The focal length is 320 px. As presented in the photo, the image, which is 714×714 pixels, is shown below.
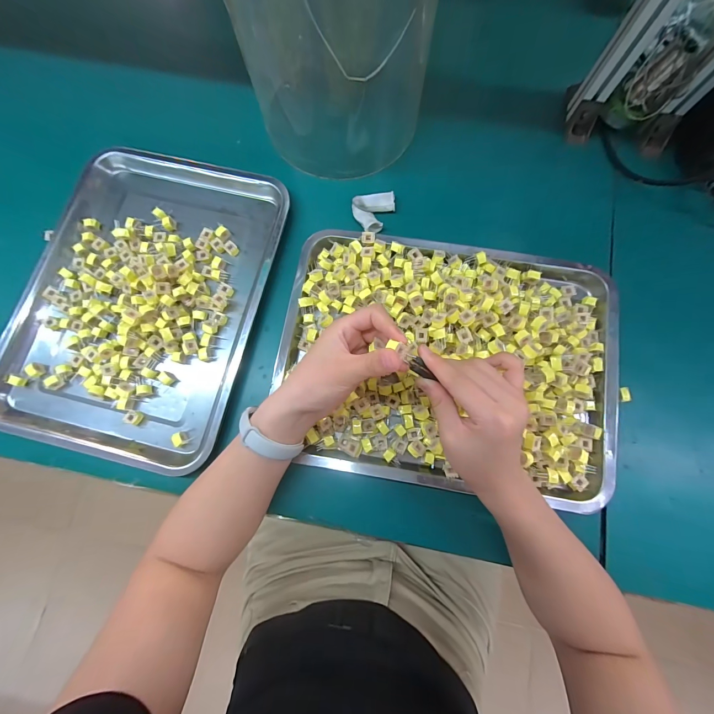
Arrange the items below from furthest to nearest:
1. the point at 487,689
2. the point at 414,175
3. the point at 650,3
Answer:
the point at 414,175 → the point at 487,689 → the point at 650,3

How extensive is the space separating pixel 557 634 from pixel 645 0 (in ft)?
2.151

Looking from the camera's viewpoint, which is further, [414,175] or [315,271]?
[414,175]

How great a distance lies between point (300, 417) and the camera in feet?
0.967

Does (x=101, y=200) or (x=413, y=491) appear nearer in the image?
(x=413, y=491)

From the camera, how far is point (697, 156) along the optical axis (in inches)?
16.84

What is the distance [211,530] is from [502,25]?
0.969 metres

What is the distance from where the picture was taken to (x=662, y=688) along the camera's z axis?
265 mm

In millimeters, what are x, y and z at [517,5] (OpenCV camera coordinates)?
(298, -652, 597)

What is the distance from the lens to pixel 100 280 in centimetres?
40.8

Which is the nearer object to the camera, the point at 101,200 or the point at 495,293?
the point at 495,293

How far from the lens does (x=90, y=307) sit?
393 millimetres

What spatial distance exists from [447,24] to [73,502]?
2.298 metres

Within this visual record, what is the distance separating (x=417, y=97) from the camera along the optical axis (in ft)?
1.440

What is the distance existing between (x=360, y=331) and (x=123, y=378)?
0.980ft

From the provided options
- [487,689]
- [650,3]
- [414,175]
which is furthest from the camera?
[414,175]

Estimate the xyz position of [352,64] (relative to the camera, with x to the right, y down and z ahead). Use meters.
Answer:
(-0.004, -0.316, 0.347)

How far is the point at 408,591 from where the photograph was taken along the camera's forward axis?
17.46 inches

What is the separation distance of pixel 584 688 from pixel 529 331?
0.323 m

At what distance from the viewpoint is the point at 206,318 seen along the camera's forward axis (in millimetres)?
406

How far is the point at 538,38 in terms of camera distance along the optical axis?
612 millimetres

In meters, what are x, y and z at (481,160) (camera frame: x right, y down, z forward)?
(0.255, -0.400, 0.655)

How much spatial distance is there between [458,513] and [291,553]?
0.925 feet
